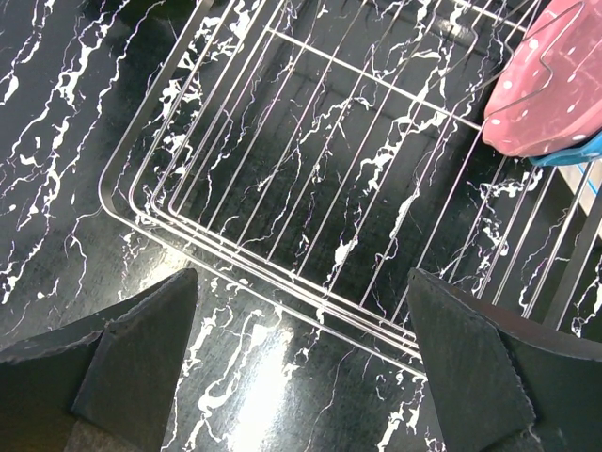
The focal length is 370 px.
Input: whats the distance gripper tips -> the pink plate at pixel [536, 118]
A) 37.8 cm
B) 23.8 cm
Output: B) 23.8 cm
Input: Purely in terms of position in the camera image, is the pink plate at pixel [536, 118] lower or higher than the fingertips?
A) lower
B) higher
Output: B) higher
